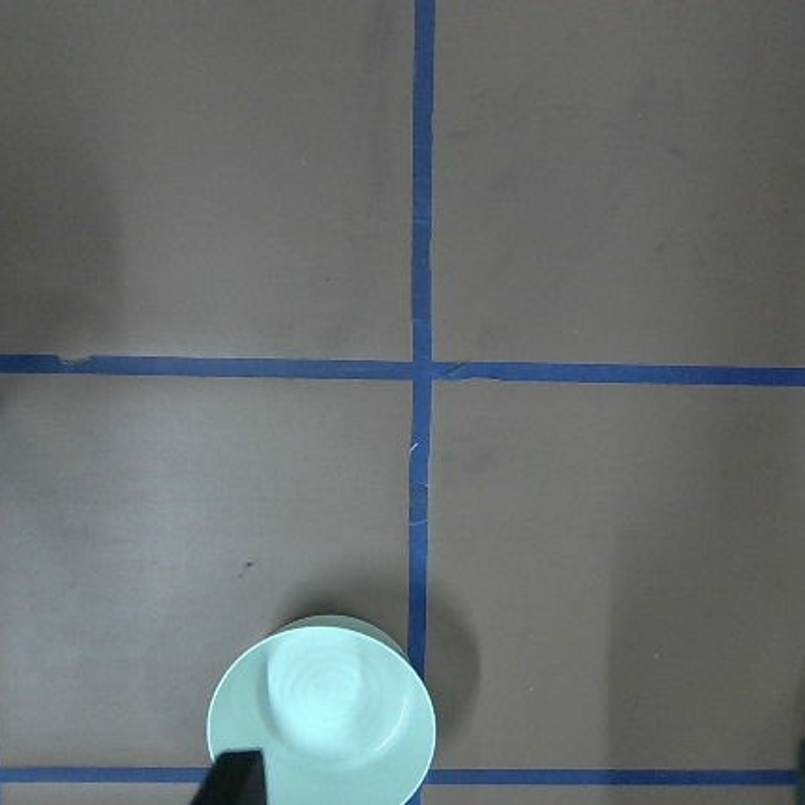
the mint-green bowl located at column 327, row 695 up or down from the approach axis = Down.
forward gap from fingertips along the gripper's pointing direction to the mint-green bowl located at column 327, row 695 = 32 centimetres.
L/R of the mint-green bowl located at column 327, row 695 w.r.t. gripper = Left.
